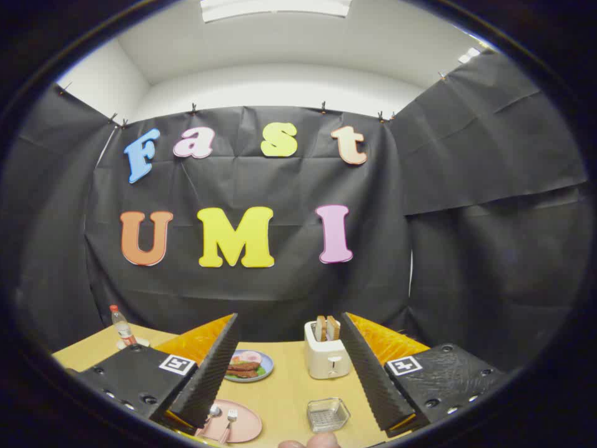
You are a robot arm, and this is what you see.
Of the two, the surface at column 195, row 260 and the surface at column 345, row 87, the one nearest the camera is the surface at column 195, row 260.
Of the two, the surface at column 198, row 334 and the surface at column 346, row 282, the one nearest the camera is the surface at column 198, row 334.
Of the two, the surface at column 192, row 249 and the surface at column 373, row 99, the one nearest the camera is the surface at column 192, row 249.
The surface at column 171, row 151 is at a depth of 83.8 centimeters.
From the surface at column 195, row 260 to the surface at column 198, row 334 it is 81.4 centimeters.
